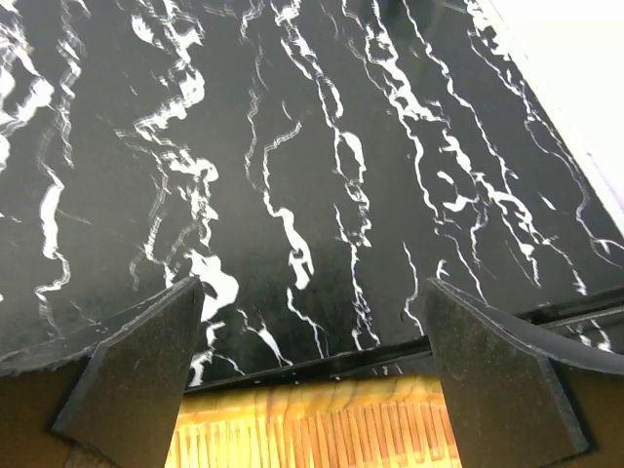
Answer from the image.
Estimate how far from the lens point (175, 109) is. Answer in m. approx. 0.270 meters
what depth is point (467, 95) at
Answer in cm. approx. 28.7 centimeters
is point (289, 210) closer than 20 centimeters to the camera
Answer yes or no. no
